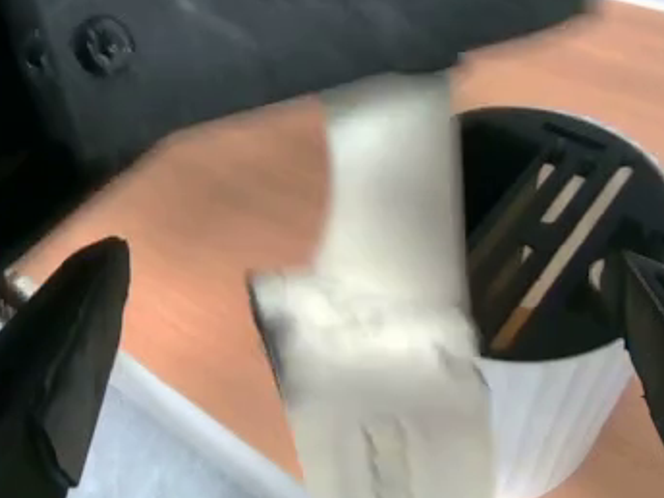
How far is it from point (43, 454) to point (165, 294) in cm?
50.5

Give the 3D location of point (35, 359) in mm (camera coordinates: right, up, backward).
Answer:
(-41, -15, -86)

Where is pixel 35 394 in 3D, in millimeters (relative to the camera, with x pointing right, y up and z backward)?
(-39, -19, -81)

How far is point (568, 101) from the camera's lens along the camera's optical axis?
0.647 meters

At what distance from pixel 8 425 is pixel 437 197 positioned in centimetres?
7.2

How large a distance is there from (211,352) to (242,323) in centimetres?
3.6

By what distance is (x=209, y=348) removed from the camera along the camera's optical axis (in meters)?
0.528

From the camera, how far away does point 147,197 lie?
0.661 metres

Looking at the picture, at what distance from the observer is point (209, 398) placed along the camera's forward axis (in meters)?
0.497

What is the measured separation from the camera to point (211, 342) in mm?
530

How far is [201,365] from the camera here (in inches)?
20.38

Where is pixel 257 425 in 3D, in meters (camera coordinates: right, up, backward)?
(-0.057, -0.135, -0.475)

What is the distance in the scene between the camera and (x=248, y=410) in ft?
1.591

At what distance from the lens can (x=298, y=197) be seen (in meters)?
0.621

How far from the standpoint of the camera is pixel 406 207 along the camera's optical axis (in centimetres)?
10.6
